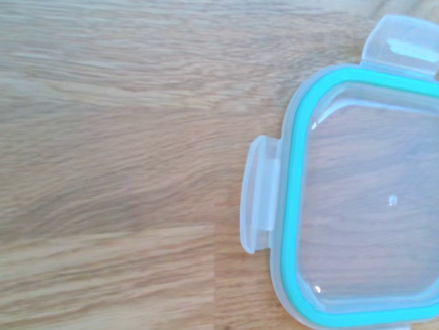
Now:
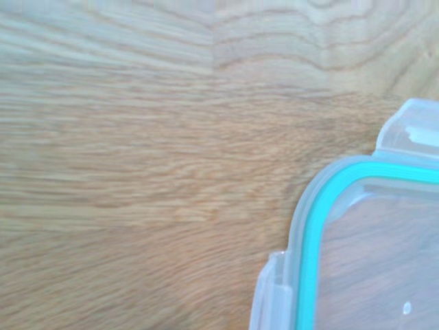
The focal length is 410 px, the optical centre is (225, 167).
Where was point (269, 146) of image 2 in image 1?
[264, 53]
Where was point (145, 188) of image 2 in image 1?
[159, 78]
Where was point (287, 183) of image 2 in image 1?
[280, 86]
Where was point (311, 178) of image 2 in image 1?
[302, 83]
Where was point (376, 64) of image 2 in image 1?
out of view
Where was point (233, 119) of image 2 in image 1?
[232, 28]
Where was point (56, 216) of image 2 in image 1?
[93, 93]
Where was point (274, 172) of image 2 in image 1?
[269, 75]
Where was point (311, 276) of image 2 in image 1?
[298, 159]
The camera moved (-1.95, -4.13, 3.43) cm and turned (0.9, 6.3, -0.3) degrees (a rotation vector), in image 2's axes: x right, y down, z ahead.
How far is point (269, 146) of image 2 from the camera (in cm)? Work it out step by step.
Same point in image 1: (264, 53)
Lens distortion: small
With the camera's turn undone = (264, 53) rotated by (-0.9, -6.3, 0.3) degrees = (219, 60)
Disparity in y = 60 − 146 = -86 px
Pixels from centre = 60 − 167 = -107 px
Depth = (focal length × move down − pixels from centre × move ahead) / disparity = (410 × (-4.13) − (-107) × 3.43) / (-86) = (-1693.3 − (-367.01)) / (-86) = -1326.29 / (-86) = 15.4 cm
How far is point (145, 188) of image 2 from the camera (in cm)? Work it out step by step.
Same point in image 1: (159, 78)
Lens distortion: small
With the camera's turn undone = (159, 78) rotated by (-0.9, -6.3, 0.3) degrees = (112, 82)
Disparity in y = 82 − 188 = -106 px
Pixels from centre = 82 − 167 = -85 px
Depth = (focal length × move down − pixels from centre × move ahead) / disparity = (410 × (-4.13) − (-85) × 3.43) / (-106) = (-1693.3 − (-291.55)) / (-106) = -1401.75 / (-106) = 13.2 cm
